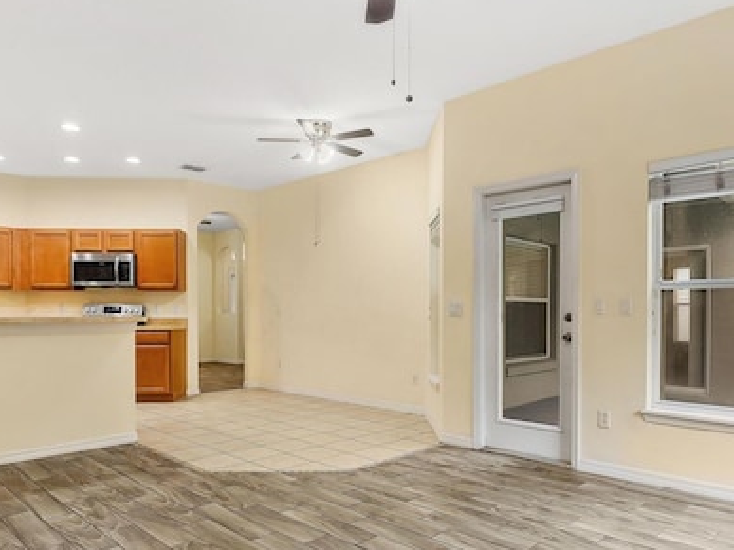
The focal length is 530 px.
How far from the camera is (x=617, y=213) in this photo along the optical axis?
3.56 metres

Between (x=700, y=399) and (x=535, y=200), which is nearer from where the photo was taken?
(x=700, y=399)

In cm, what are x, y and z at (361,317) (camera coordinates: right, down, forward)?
(-6, 55, 648)

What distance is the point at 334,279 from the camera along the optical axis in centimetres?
684

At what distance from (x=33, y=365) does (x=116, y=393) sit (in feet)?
2.22

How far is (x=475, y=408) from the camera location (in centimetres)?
425

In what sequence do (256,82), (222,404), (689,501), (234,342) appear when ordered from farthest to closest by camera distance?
(234,342) > (222,404) > (256,82) > (689,501)

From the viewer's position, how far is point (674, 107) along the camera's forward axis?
3.35 metres

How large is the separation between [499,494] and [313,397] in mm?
4129

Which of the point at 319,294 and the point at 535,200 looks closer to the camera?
the point at 535,200

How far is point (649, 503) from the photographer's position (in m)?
2.95

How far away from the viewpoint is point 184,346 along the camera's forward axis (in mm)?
7063

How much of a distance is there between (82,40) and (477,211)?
10.1 ft

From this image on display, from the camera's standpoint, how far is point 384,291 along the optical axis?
246 inches

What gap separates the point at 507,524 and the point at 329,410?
355 cm

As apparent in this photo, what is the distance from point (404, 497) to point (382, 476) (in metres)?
0.44

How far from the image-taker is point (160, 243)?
279 inches

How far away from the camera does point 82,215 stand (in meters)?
7.33

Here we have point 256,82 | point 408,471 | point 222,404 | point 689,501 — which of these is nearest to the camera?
point 689,501

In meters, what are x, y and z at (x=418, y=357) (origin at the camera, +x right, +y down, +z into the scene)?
(0.59, 0.95, 5.84)

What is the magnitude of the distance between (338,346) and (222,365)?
525 cm

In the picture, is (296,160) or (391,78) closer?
(391,78)

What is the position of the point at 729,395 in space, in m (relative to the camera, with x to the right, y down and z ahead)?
(2.33, 0.78, 3.24)
